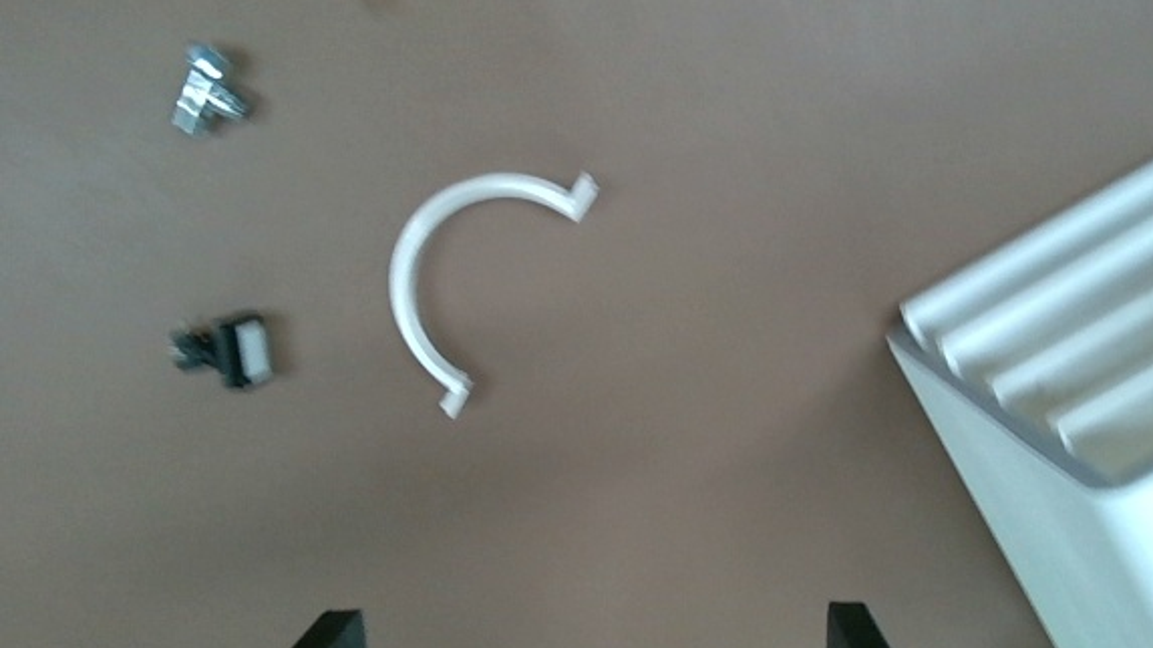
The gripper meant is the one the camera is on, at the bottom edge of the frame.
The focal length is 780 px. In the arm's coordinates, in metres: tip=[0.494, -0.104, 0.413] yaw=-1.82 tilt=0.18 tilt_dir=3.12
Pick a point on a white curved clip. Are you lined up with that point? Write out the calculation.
White curved clip: pixel (570, 202)
Spot straight below the gripper: (611, 261)
Gap right in the image ≈ -0.027 m
Gap up in the image ≈ 0.045 m
Image right, in the arm's axes = (cos(yaw), sin(yaw)) = (cos(-1.82), sin(-1.82)) = (-0.247, -0.969)
Image up, in the arm's axes = (-sin(yaw), cos(yaw)) = (0.969, -0.247)
Move = gap right × image right + gap up × image up = -0.027 × (-0.247, -0.969) + 0.045 × (0.969, -0.247) = (0.050, 0.015) m
New position = tip + move = (0.494, -0.104) + (0.050, 0.015) = (0.544, -0.089) m
Length of the move = √(0.050² + 0.015²) = 0.052 m
Lined up (within 0.02 m)? 0.052 ≥ 0.02, so no
